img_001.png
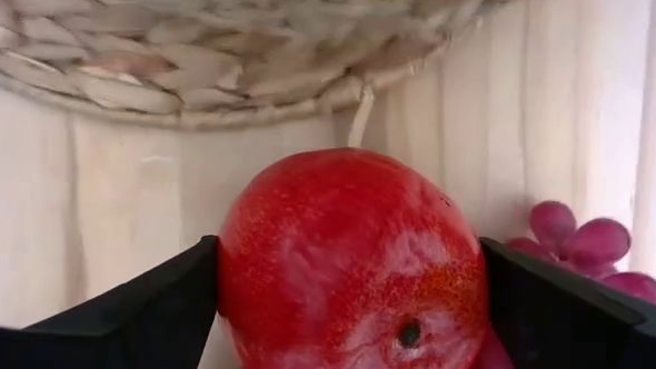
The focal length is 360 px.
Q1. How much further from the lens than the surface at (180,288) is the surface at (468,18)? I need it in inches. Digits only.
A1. 3.2

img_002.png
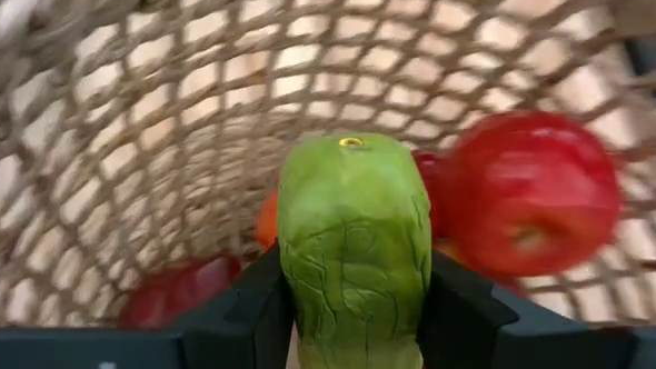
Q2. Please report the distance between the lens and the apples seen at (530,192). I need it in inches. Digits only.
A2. 6.4

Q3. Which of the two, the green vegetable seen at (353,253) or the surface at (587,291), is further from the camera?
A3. surface at (587,291)

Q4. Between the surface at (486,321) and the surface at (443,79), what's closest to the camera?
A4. surface at (486,321)

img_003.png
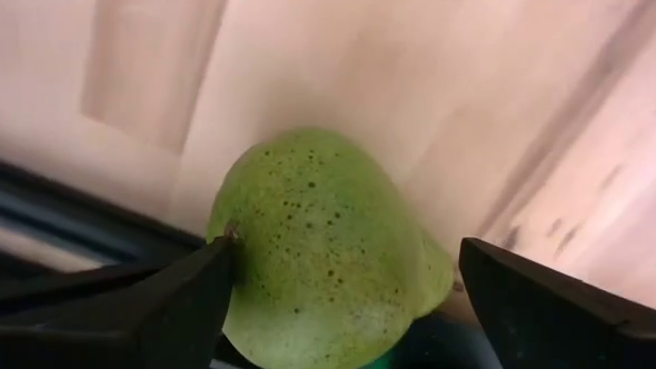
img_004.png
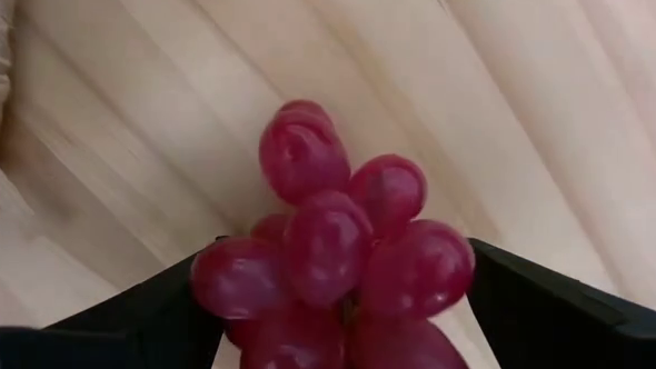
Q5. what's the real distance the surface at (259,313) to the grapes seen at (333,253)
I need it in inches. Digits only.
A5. 0.8

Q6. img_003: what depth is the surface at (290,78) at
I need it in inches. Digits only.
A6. 5.5

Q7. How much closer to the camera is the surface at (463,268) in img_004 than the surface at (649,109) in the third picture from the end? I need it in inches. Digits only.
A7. 2.9

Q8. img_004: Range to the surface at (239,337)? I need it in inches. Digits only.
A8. 3.1

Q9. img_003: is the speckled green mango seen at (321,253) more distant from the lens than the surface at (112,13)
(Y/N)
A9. N

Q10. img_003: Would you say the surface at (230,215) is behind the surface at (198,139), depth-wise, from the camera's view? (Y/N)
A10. N

